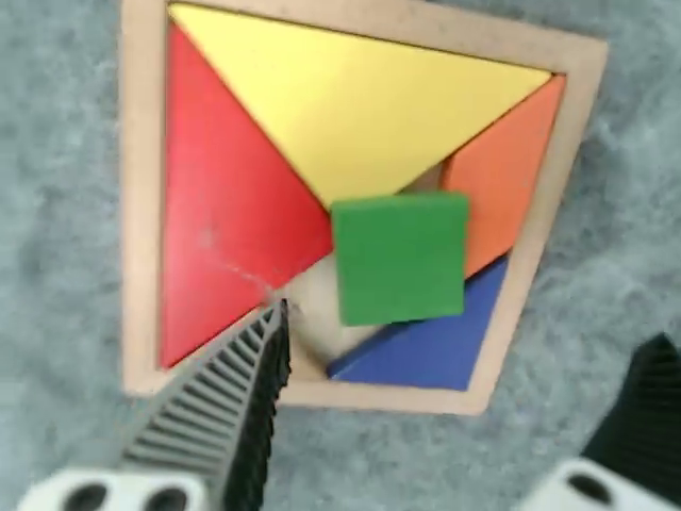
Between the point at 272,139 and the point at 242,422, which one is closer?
the point at 242,422

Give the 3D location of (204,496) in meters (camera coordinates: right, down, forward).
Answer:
(-0.019, 0.035, 0.070)

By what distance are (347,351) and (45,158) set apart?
0.352 feet

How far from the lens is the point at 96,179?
0.14 metres

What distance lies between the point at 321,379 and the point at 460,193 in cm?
7.5

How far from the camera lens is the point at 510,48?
0.430 ft

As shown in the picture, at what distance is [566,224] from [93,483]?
0.494 ft

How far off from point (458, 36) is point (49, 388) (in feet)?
0.54

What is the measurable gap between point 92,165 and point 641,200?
0.17 metres

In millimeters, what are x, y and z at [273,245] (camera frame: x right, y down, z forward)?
(-19, -3, 141)

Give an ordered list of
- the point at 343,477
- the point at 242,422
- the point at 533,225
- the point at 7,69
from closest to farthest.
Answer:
the point at 242,422, the point at 7,69, the point at 533,225, the point at 343,477

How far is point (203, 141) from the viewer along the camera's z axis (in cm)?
12.8

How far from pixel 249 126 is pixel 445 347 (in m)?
0.10

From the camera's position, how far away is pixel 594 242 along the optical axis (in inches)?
6.49

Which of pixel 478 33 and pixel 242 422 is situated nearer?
pixel 242 422

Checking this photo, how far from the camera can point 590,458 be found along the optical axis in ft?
0.25

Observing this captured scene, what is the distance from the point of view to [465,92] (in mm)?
133

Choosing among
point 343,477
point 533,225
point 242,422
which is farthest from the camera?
point 343,477

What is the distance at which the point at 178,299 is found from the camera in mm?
144

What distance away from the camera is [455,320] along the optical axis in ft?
0.52

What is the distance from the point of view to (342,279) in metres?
0.14

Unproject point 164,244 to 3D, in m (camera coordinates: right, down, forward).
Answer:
(-0.050, -0.004, 0.137)

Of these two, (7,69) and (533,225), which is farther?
(533,225)
